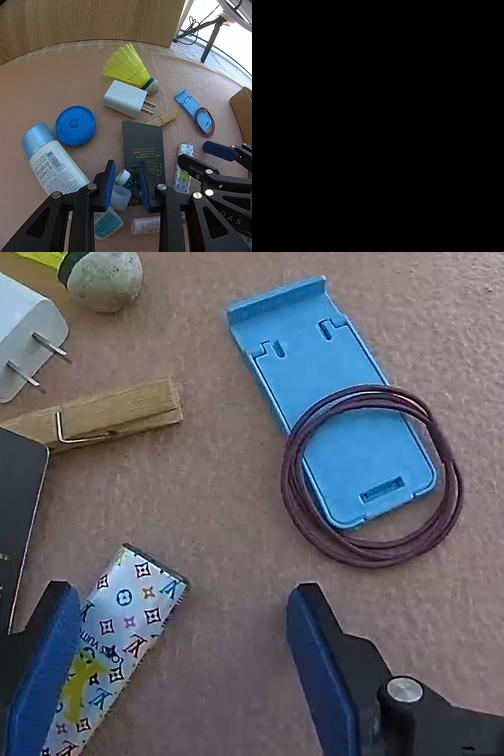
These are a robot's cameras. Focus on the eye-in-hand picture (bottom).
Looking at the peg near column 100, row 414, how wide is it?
Something like 1.4 cm.
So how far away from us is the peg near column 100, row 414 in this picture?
Its depth is about 13.7 cm.
